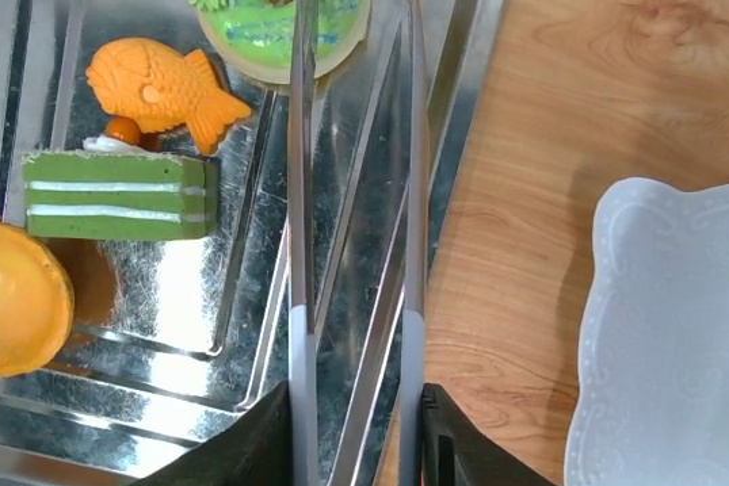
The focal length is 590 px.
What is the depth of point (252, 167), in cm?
25.7
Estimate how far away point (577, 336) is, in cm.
27.5
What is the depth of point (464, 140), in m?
0.25
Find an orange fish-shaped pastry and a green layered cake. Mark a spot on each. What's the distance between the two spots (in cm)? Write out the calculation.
Orange fish-shaped pastry: pixel (156, 88), depth ≈ 23.2 cm
Green layered cake: pixel (96, 195), depth ≈ 22.8 cm
Offset in the image plane ≈ 4.9 cm
Depth offset = 23.2 - 22.8 = 0.4 cm
Total distance = sqrt(offset in the image plane^2 + depth offset^2) = sqrt(4.9^2 + 0.4^2) = 4.9 cm
